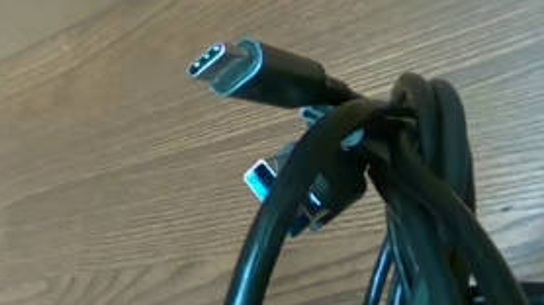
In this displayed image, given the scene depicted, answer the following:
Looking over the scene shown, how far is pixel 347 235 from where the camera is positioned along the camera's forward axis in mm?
429

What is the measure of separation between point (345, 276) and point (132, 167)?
229 mm

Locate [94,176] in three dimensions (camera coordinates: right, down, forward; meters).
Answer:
(-0.166, 0.022, 0.588)

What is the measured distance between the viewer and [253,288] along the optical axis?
8.7cm

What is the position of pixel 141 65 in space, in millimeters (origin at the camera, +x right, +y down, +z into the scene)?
(-120, -80, 576)

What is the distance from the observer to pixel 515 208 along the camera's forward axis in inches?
14.58

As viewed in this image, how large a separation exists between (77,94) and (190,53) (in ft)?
0.499

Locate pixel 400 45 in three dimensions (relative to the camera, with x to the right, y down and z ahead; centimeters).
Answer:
(8.6, -7.2, 43.0)

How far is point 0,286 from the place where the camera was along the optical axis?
2.114 ft

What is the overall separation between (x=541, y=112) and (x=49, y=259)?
1.490ft

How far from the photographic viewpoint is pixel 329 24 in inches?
18.33

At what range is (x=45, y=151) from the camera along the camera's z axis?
0.637 meters

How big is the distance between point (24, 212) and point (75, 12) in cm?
21.0

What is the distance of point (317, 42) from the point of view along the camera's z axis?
1.537ft

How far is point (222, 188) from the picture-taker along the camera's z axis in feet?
1.631

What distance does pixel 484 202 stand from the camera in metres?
0.381

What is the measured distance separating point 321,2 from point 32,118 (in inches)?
14.02
